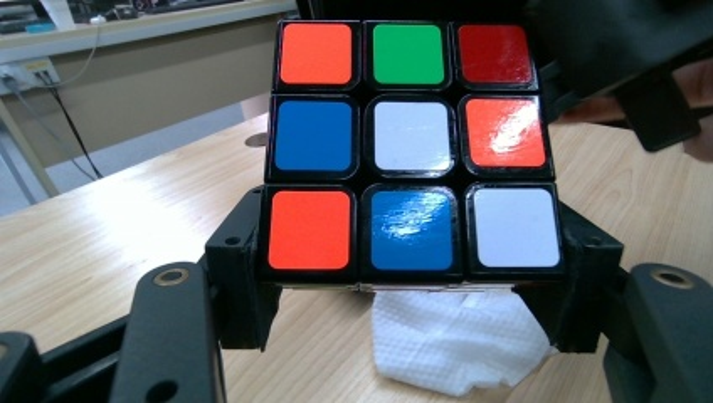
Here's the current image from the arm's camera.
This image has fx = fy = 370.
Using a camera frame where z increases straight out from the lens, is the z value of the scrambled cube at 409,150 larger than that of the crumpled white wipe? no
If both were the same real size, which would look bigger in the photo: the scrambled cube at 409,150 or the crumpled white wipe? the scrambled cube
